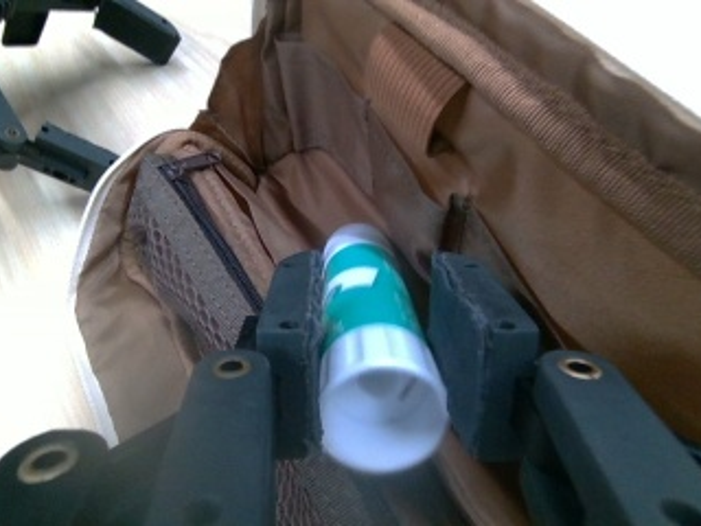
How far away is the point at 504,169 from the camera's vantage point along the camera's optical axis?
10.6 centimetres

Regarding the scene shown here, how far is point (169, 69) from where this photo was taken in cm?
26.8

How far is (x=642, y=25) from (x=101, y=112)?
11.62 inches

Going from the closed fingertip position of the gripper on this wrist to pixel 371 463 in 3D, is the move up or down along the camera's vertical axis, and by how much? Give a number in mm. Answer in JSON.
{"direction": "down", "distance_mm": 29}

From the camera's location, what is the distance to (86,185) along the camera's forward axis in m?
0.200

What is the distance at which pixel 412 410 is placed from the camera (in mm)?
83

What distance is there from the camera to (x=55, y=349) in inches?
7.10

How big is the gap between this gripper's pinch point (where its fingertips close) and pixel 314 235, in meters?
0.075

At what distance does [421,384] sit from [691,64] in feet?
0.834

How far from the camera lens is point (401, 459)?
0.281 ft

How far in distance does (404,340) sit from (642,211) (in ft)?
0.153

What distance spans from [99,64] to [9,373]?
0.186 m

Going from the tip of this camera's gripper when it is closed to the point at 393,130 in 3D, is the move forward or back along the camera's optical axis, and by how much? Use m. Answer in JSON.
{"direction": "forward", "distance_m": 0.018}

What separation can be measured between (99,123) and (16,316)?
11.2 centimetres

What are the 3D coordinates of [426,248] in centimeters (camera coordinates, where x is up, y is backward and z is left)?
(0.4, -13.3, -2.1)

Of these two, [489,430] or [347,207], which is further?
[347,207]

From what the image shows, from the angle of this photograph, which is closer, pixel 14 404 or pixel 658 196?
pixel 658 196

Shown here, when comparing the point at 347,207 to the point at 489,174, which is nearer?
the point at 489,174

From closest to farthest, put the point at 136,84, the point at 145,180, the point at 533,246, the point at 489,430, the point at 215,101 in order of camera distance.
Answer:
the point at 489,430
the point at 533,246
the point at 145,180
the point at 215,101
the point at 136,84

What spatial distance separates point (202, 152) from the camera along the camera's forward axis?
0.540 feet

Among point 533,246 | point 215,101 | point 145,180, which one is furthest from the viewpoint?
point 215,101

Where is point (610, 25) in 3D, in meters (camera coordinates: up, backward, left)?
(0.129, -0.261, -0.141)

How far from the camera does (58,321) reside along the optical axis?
18.7 cm

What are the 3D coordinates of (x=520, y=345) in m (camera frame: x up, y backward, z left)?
(-0.013, -0.074, -0.026)

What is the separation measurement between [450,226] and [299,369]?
0.070 meters

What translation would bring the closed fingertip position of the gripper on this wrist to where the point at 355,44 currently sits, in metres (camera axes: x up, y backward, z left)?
(0.069, -0.023, 0.003)

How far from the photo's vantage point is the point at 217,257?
136 millimetres
